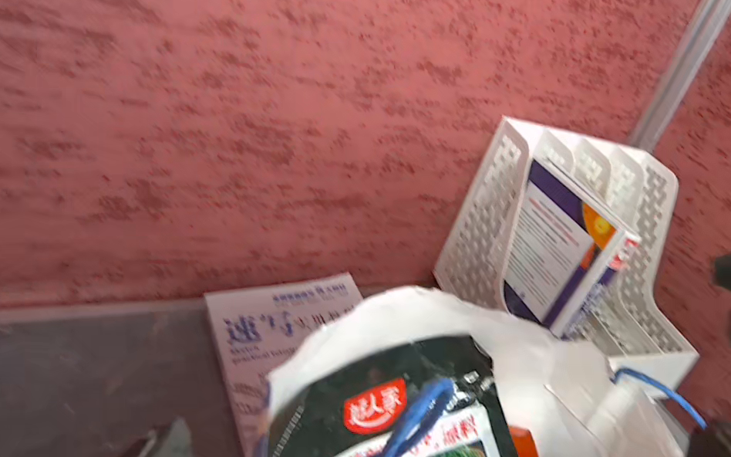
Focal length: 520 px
Seen from the camera, which is farther off, the spot at pixel [624, 319] or the spot at pixel [489, 85]? Answer in a sentence.
=> Checking the spot at pixel [624, 319] against the spot at pixel [489, 85], the farther from the camera turns out to be the spot at pixel [624, 319].
Seen from the camera, which is farther off, the spot at pixel [107, 330] or the spot at pixel [670, 323]? Answer in a sentence.
=> Checking the spot at pixel [107, 330] against the spot at pixel [670, 323], the farther from the camera turns out to be the spot at pixel [670, 323].
Seen from the camera, which is farther off, the spot at pixel [416, 232] or the spot at pixel [18, 6]? Answer in a sentence.
=> Checking the spot at pixel [416, 232] against the spot at pixel [18, 6], the farther from the camera turns out to be the spot at pixel [416, 232].
How far into the scene is the spot at pixel [365, 248], counting from the camera? Answer in a sentence.
=> In camera coordinates, the spot at pixel [365, 248] has a depth of 0.769 meters.
need distance the spot at pixel [107, 330] to the spot at pixel [416, 232]
Answer in a sentence.
=> Measured point to point, the spot at pixel [107, 330] and the spot at pixel [416, 232] are 0.402 meters apart.
How far would I have to move to get from the spot at pixel [18, 6] to the spot at pixel [624, 319] in a straight line? Answer in a sentence.
=> As the crow flies, the spot at pixel [18, 6] to the spot at pixel [624, 319] is 0.824 meters.
Judging from the image, how far is the spot at pixel [670, 323] from the spot at pixel [489, 85]? Answer in a sentence.
=> The real-world distance between the spot at pixel [670, 323] and the spot at pixel [489, 85] is approximately 0.473 meters.
